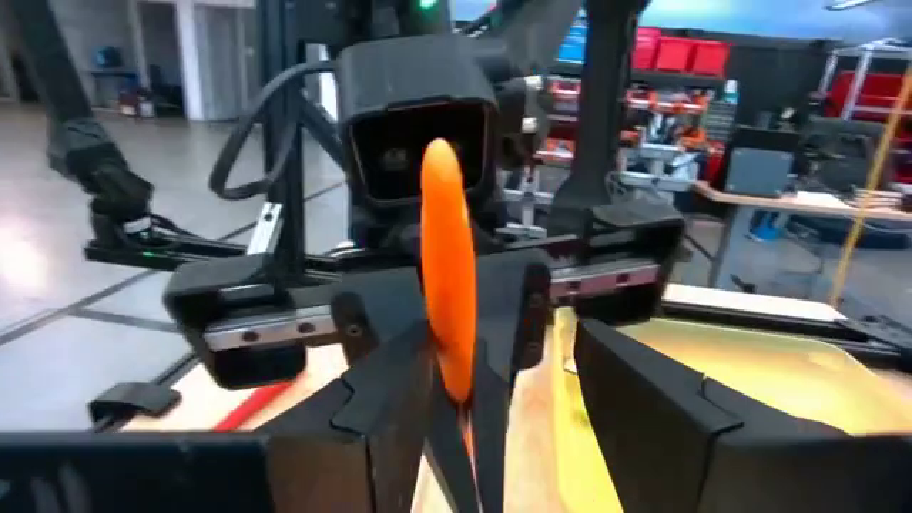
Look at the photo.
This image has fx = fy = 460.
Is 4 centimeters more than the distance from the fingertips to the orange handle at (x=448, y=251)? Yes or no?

yes

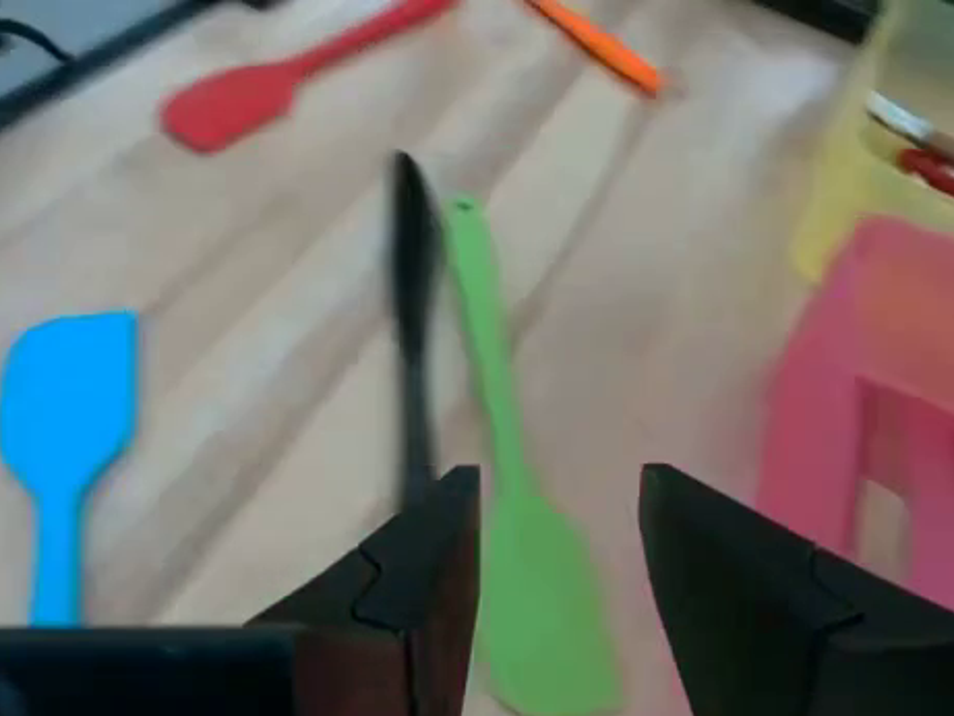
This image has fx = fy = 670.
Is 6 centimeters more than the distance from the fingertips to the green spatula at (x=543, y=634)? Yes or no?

no

